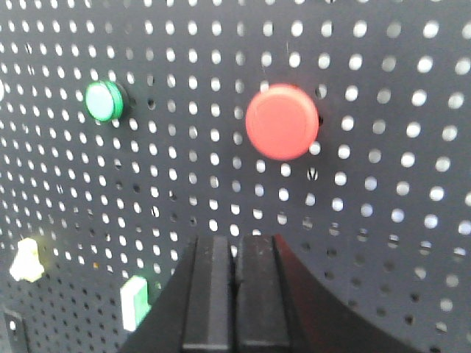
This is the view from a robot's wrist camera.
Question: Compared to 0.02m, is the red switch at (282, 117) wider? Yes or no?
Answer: Yes

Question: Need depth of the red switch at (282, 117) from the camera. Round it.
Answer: Around 19cm.

